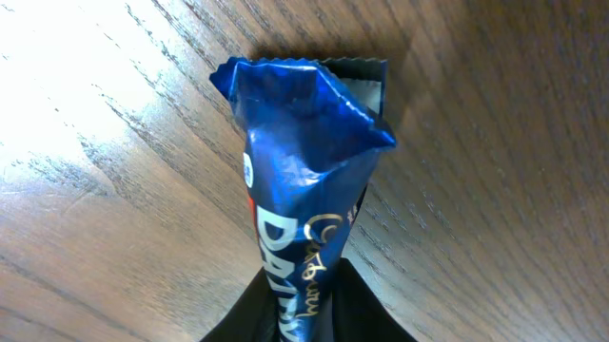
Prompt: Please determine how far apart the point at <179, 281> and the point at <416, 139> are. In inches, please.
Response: 3.6 inches

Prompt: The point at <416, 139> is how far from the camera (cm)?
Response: 8.2 centimetres

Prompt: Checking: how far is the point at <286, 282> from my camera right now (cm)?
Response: 6.6 centimetres

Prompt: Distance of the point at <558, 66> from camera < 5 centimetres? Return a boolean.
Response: false

